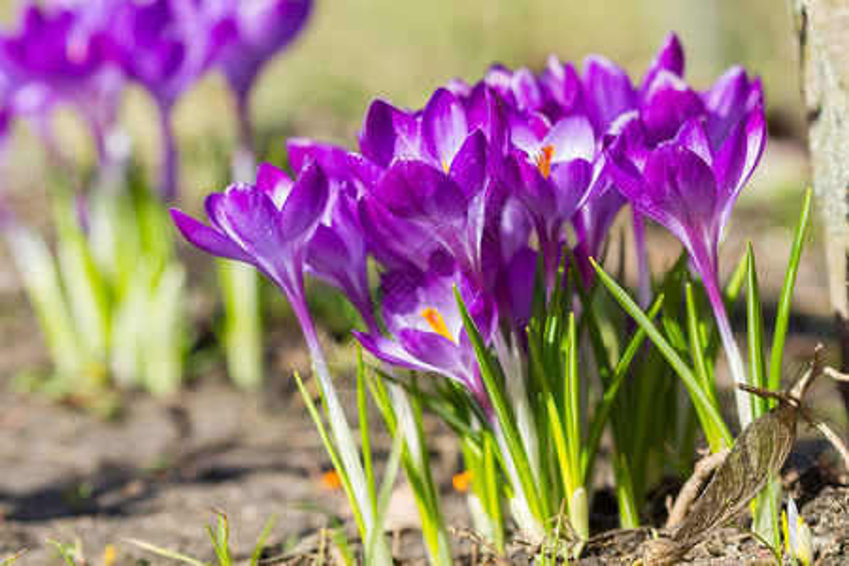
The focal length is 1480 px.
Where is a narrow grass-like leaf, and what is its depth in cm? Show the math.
Position in the image: (502, 410)
Edges: (455, 287), (542, 519)
Size in the image = sqrt((542 - 455)^2 + (519 - 287)^2) = 248 px
Real size ≈ 7.9 cm
Distance from the camera = focal length * real size / size in the image = 1480 * 7.9 / 248 = 47.1 cm
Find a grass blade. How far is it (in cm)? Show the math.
Position in the image: (787, 297)
Edges: (770, 387), (808, 189)
Size in the image = sqrt((808 - 770)^2 + (387 - 189)^2) = 202 px
Real size ≈ 6.4 cm
Distance from the camera = focal length * real size / size in the image = 1480 * 6.4 / 202 = 46.9 cm
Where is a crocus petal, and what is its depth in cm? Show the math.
Position in the image: (391, 351)
Edges: (351, 331), (438, 372)
Size in the image = sqrt((438 - 351)^2 + (372 - 331)^2) = 96 px
Real size ≈ 3.0 cm
Distance from the camera = focal length * real size / size in the image = 1480 * 3.0 / 96 = 46.2 cm
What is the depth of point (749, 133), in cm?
46.8
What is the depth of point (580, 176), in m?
0.463
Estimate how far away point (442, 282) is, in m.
0.480
